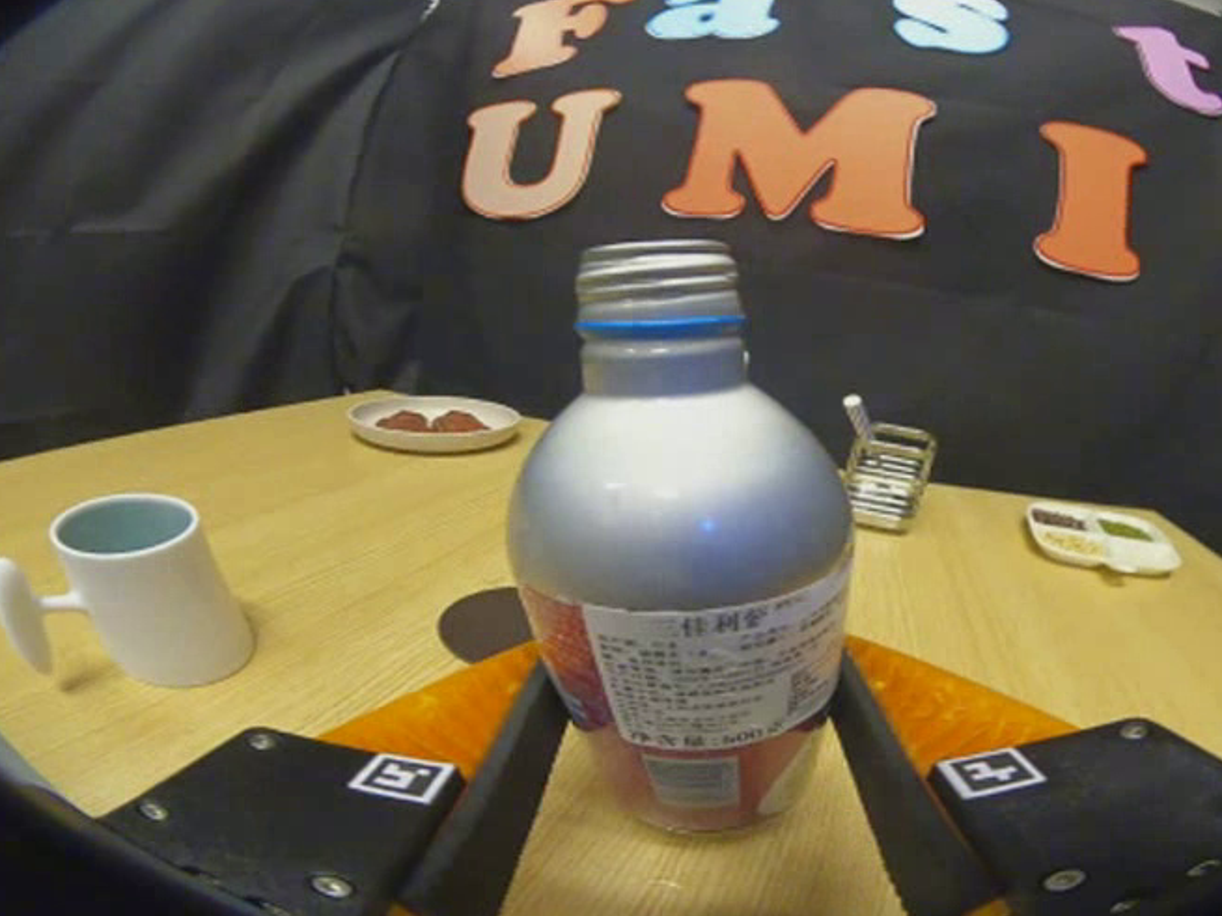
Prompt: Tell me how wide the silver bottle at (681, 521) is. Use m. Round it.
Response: about 0.06 m

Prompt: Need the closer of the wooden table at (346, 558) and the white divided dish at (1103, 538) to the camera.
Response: the wooden table

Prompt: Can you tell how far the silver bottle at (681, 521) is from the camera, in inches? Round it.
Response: about 4 in

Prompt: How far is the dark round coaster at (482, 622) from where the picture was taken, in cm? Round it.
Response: about 33 cm

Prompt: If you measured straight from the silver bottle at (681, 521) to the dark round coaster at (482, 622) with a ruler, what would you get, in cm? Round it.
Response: about 28 cm

